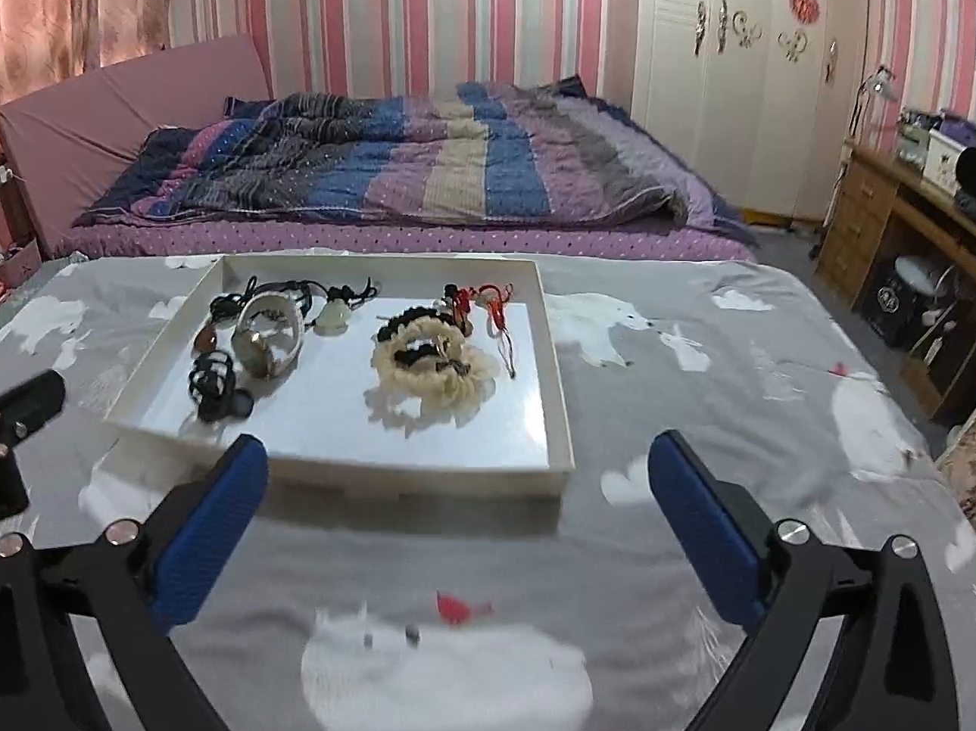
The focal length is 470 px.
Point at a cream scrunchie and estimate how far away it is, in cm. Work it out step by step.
Pixel: (434, 371)
Edges: (378, 342), (494, 378)
Apparent size = sqrt((494 - 378)^2 + (378 - 342)^2) = 121 px
Physical size ≈ 9.1 cm
Depth = focal length * physical size / apparent size = 470 * 9.1 / 121 = 35.3 cm
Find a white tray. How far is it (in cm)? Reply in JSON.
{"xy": [553, 400], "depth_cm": 31.3}
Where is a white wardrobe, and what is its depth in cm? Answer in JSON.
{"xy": [742, 21], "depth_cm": 177.8}
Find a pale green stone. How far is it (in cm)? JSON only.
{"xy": [332, 318], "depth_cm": 40.7}
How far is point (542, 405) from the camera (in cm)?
33.6
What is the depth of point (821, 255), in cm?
192.4
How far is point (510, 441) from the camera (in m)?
0.310
